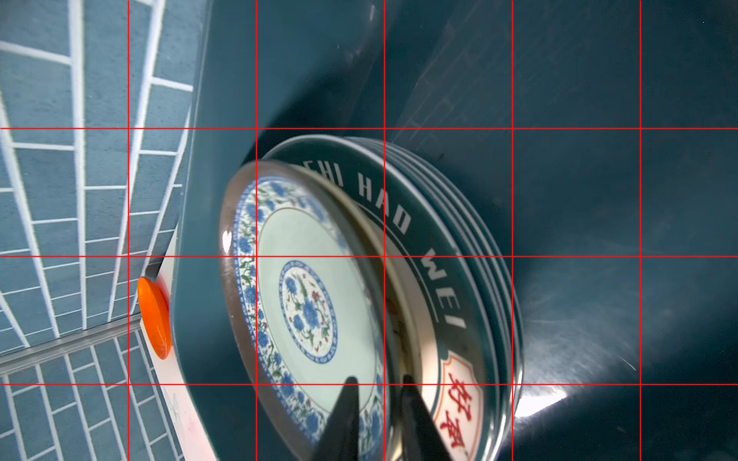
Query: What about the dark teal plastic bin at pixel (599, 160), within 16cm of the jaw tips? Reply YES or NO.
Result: YES
